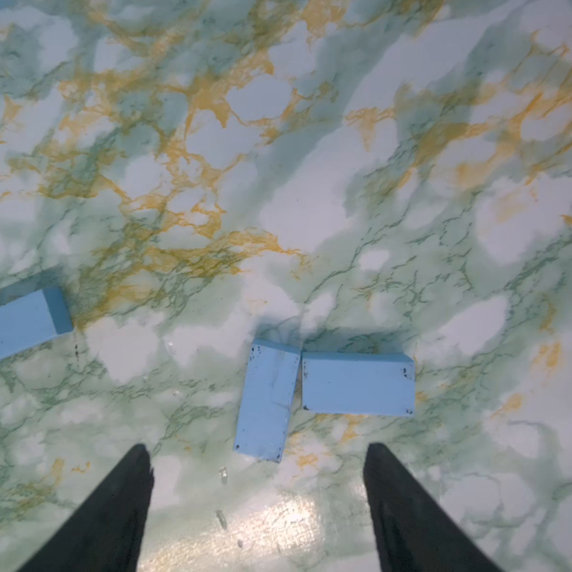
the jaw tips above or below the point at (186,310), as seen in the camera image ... below
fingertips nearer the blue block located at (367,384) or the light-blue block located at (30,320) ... the blue block
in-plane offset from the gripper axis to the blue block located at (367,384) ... right: 63 mm, down: 39 mm
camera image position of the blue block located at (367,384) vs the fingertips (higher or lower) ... higher
